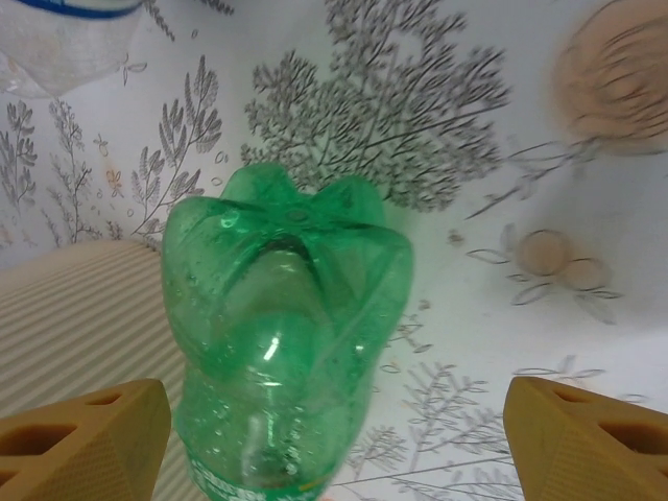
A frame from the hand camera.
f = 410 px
> At what distance from the camera does the surface at 324,36 appear?
about 10.5 centimetres
> Does the surface at 237,147 or the surface at 591,48 sit farther from the camera?
the surface at 237,147
> Figure out whether the surface at 525,334 or the surface at 9,263 is nearer the camera.
the surface at 525,334
> Estimate the real-world distance between the surface at 648,370 and the surface at 591,48.
about 7.6 centimetres
